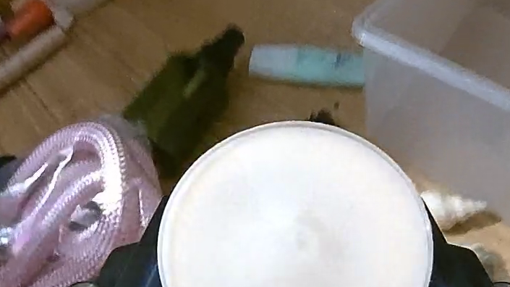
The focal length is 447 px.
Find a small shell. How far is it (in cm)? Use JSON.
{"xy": [452, 206], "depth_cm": 18.0}
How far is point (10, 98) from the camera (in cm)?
25.7
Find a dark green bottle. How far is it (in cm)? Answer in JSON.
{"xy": [188, 94], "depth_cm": 21.2}
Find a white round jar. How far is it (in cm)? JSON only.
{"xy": [293, 254], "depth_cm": 8.4}
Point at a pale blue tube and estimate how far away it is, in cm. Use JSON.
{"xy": [307, 65], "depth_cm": 24.6}
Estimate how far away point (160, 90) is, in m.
0.214
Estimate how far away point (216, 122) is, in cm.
23.6
